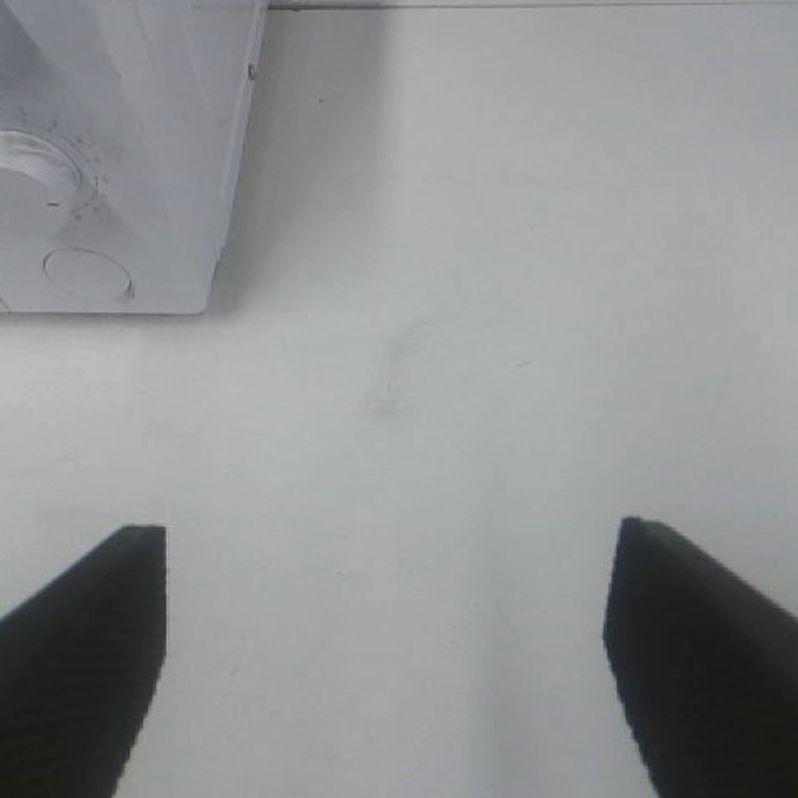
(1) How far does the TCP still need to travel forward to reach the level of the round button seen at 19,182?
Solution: 19.5 cm forward.
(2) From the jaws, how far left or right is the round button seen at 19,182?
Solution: That's 12.4 cm left.
